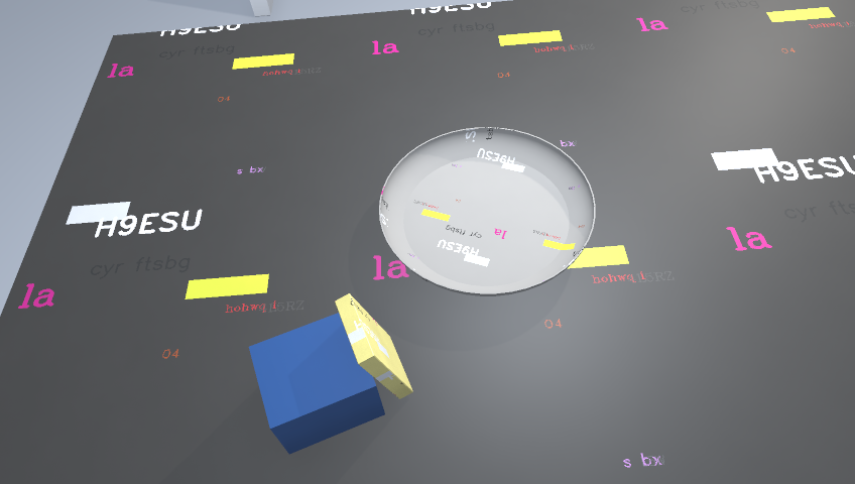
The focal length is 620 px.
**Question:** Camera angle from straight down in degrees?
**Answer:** ~36°

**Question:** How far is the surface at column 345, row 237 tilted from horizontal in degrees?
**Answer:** ~0°

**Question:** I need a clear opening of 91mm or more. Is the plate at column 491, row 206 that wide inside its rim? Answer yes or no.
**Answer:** yes

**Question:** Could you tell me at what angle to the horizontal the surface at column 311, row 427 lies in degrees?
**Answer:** ~90°

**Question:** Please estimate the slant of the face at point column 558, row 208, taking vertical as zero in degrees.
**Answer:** ~90°

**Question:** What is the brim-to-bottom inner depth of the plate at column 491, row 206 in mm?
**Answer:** ~20mm

